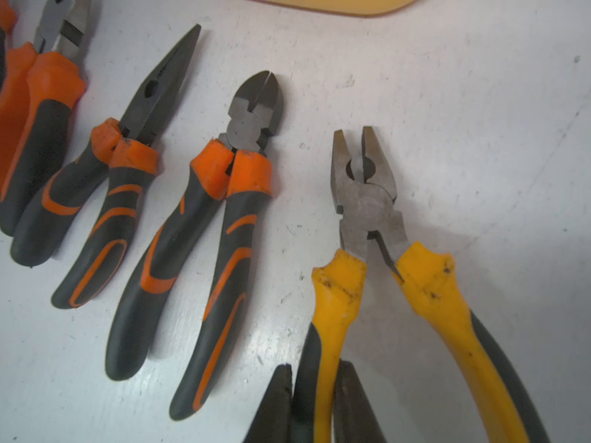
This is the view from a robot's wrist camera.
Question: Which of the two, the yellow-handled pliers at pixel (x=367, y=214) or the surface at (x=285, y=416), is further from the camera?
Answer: yellow-handled pliers at pixel (x=367, y=214)

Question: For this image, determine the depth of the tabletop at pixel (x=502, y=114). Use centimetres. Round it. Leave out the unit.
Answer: 12

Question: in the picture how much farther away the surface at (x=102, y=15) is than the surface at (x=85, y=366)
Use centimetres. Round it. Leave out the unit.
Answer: 3

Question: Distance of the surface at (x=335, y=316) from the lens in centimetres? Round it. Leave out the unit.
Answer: 8

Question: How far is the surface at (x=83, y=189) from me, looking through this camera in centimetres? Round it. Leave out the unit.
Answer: 14

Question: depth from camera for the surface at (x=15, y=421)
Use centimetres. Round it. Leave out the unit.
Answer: 14

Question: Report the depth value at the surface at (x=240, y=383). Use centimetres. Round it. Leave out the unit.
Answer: 12

